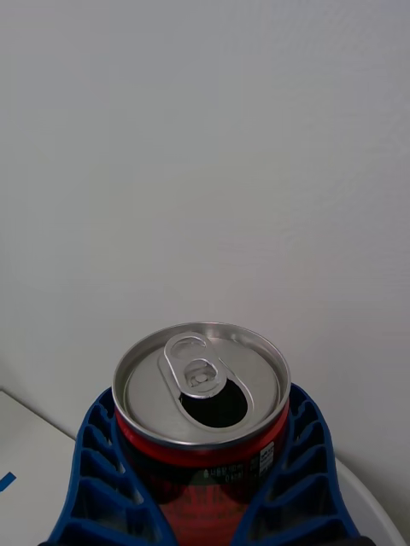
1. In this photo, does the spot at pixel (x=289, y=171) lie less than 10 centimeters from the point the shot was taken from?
No
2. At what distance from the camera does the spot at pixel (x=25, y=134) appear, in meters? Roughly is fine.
Around 0.25 meters
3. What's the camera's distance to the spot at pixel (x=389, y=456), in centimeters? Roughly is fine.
Around 20 centimeters
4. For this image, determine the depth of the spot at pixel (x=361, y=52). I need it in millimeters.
Around 123 millimeters
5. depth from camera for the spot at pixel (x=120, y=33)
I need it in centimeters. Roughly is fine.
Around 17 centimeters
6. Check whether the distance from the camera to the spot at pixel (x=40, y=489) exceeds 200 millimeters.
Yes
